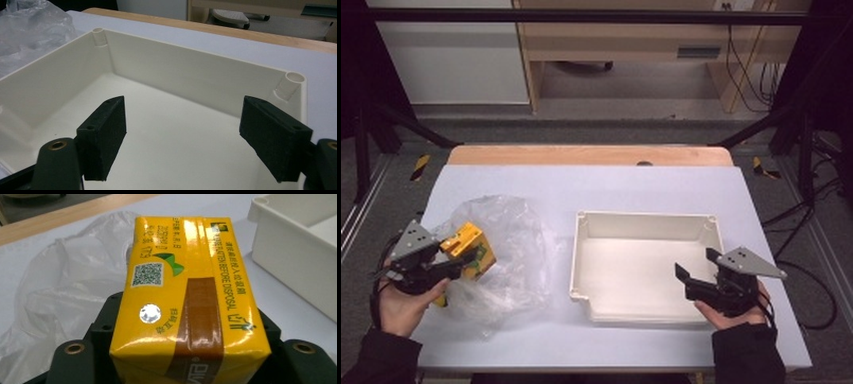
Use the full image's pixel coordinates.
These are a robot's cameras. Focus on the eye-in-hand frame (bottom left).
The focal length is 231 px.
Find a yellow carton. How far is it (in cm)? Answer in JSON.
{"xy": [186, 307], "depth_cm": 7.0}
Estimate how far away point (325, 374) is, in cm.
5.9
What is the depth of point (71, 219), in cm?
41.8
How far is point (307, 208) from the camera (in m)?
0.338
